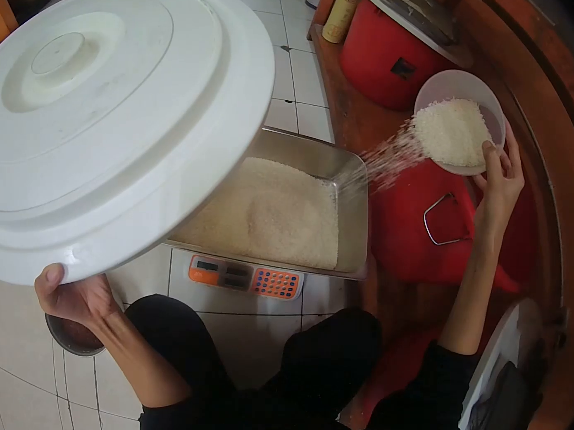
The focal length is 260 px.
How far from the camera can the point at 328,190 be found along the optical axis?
0.744 metres

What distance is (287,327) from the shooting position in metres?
0.713

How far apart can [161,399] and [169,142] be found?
0.314m

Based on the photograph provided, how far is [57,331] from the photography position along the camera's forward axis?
1.379 ft

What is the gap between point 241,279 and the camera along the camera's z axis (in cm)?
65.4

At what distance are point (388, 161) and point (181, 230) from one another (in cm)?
45.1

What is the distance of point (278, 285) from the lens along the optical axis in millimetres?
678

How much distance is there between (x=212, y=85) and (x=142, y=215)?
13.5 centimetres

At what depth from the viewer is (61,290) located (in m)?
0.152

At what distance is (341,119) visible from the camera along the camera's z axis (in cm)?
89.3

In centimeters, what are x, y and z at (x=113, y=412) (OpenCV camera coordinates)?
(-49.2, 61.7, 45.8)

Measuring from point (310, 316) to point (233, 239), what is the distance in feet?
1.247

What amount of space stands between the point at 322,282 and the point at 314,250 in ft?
0.662

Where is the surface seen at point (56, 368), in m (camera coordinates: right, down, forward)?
(-0.690, 0.495, 0.430)

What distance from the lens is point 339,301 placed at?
0.781 metres

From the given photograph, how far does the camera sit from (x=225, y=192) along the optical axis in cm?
57.6

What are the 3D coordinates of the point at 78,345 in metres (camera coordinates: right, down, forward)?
(-0.537, 0.358, 0.439)
